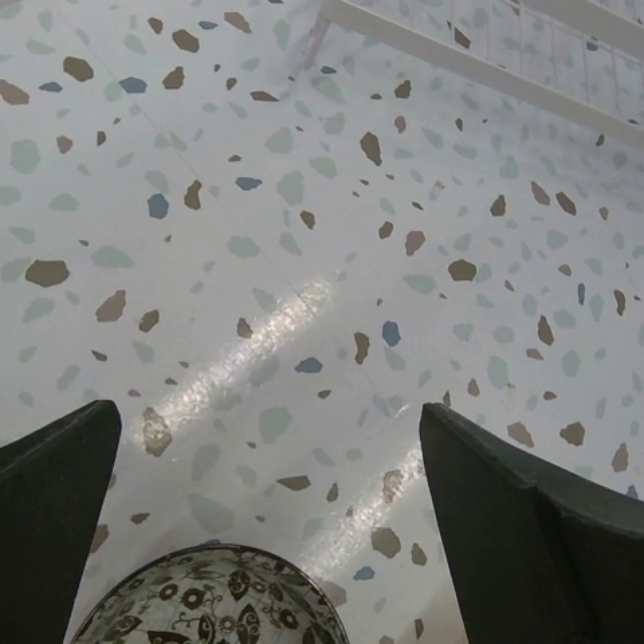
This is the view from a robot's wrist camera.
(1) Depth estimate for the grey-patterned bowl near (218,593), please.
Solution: Approx. 24.6 centimeters
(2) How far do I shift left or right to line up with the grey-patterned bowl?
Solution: Left 2.9 centimeters
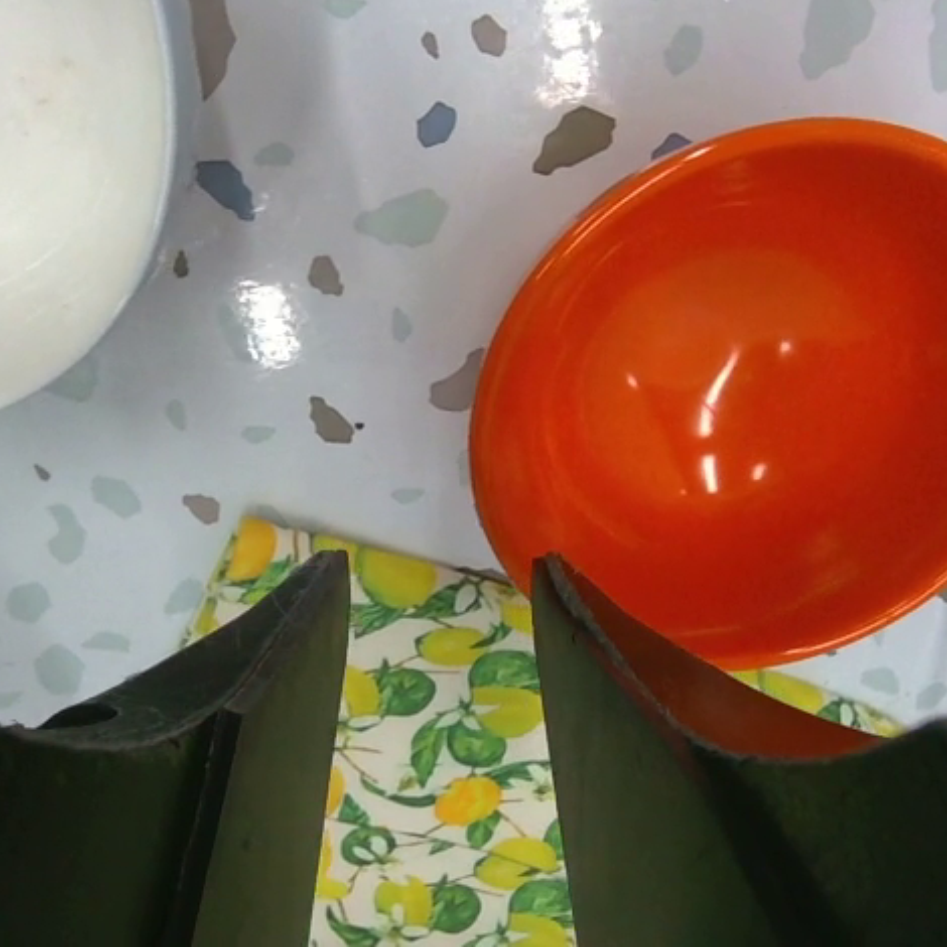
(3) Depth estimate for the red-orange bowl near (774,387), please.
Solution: Approx. 19.2 centimeters
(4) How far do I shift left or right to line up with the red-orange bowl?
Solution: Right 8.2 centimeters
